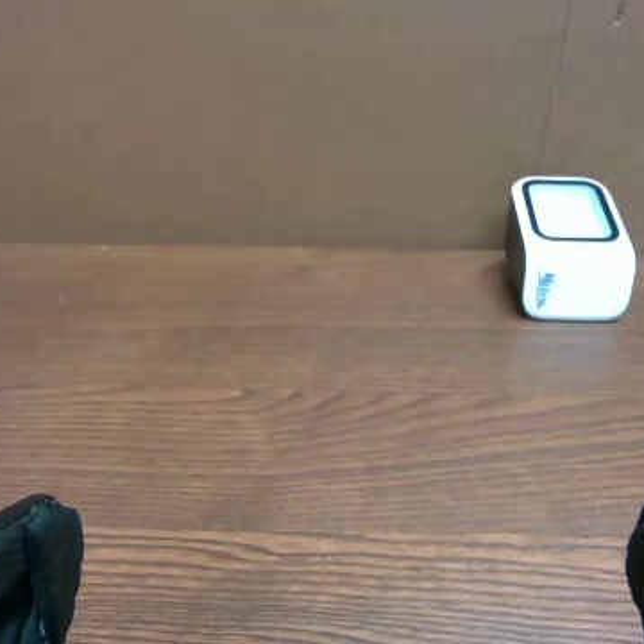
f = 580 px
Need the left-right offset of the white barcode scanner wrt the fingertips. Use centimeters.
right: 18.1
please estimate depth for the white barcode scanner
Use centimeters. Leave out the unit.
47.2
